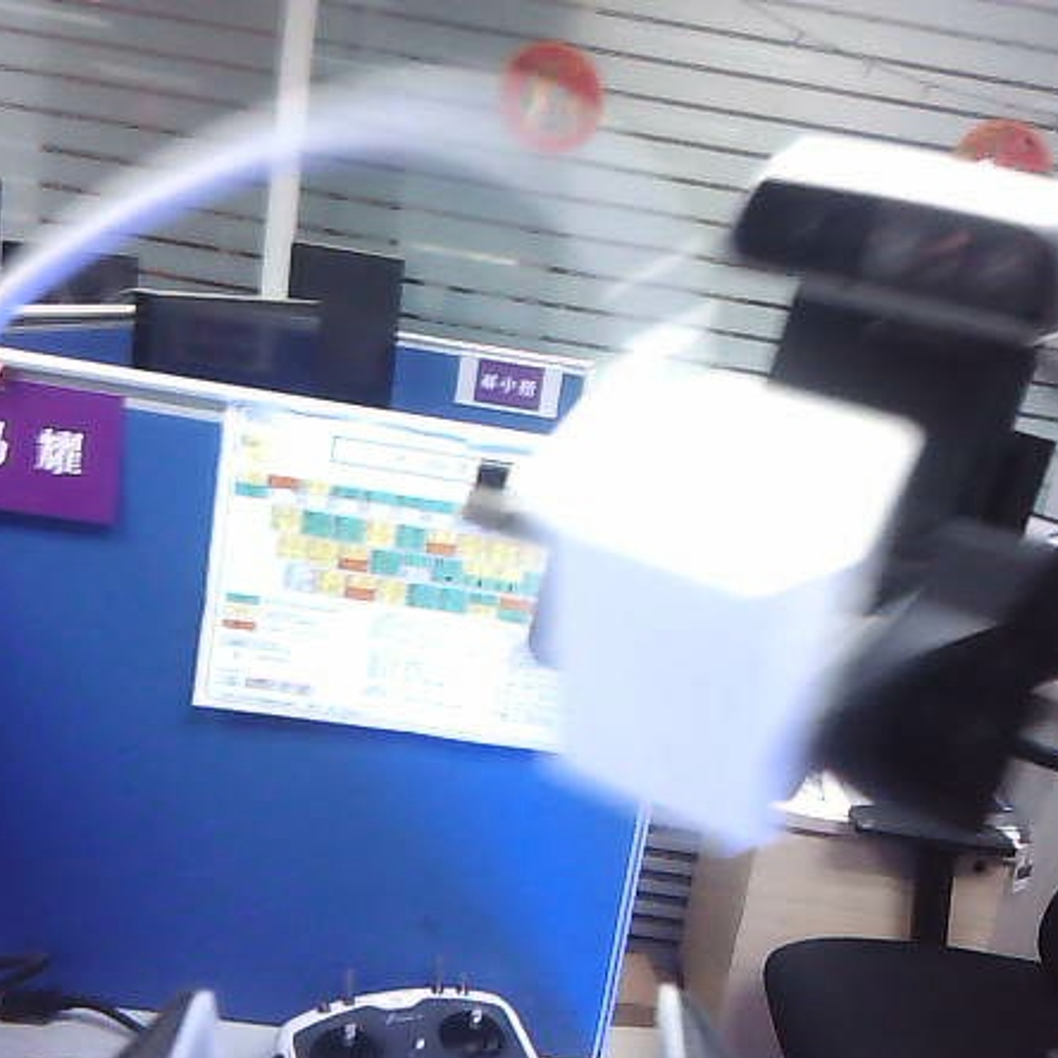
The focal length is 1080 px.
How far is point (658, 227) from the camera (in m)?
1.553
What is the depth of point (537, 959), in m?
0.733
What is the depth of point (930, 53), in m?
1.472
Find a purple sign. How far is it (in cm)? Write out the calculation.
Location: (29, 446)
Edge pixels: (21, 510), (39, 385)
Size in the image = sqrt((39 - 21)^2 + (510 - 385)^2) = 126 px
Physical size ≈ 7.5 cm
Distance = focal length * physical size / size in the image = 1080 * 7.5 / 126 = 64.3 cm
